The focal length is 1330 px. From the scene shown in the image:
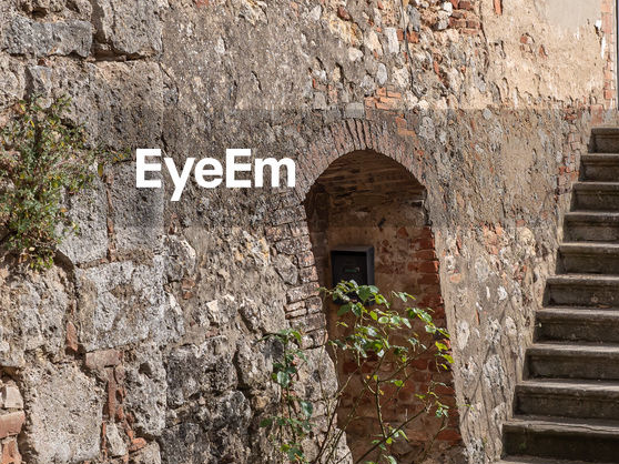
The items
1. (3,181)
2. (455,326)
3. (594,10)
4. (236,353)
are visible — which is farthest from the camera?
(594,10)

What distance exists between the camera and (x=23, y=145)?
13.1 feet

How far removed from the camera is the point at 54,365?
4.12 m

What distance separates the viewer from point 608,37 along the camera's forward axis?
9621mm

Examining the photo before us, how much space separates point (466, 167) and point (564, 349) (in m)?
1.31

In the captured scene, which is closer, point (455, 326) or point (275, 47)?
point (275, 47)

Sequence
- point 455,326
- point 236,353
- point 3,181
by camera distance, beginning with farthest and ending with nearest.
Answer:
point 455,326 > point 236,353 > point 3,181

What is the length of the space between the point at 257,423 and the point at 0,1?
98.7 inches

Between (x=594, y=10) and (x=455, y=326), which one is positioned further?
(x=594, y=10)

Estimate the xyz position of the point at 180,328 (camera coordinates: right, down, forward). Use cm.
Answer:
(-52, 38, 538)

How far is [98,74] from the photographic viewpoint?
4.28 metres

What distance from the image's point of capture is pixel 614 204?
8.94 m

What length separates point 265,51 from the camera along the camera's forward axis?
20.1 feet

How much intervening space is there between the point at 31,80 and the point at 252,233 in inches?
80.9

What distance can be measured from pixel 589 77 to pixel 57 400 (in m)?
6.12

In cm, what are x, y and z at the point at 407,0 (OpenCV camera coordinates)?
(54, -127, 727)

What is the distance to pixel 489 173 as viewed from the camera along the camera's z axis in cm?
805

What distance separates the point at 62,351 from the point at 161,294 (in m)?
0.48

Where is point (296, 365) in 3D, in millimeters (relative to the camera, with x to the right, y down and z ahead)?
(-57, 593, 5958)

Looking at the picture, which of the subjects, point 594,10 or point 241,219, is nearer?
point 241,219

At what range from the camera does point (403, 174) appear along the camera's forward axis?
7266 millimetres

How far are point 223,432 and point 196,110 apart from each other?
1.36 m

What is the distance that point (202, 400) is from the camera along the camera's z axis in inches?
218
